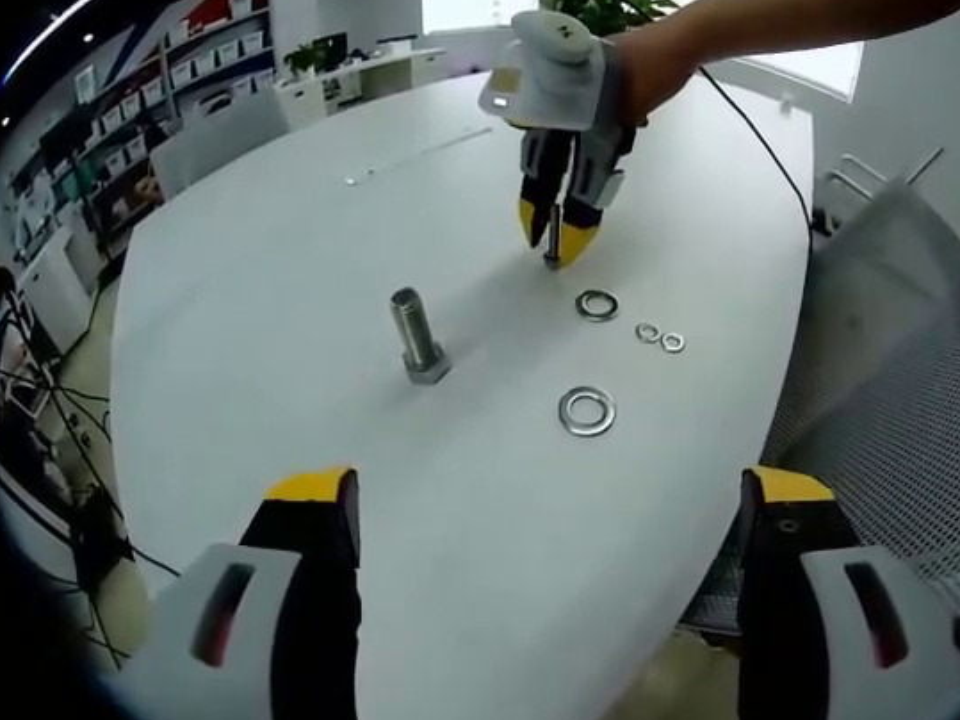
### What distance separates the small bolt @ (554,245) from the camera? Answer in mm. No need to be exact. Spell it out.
three hundred twenty-eight millimetres

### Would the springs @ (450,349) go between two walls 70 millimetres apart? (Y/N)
not in the image

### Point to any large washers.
(588,407)

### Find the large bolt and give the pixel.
(421,332)

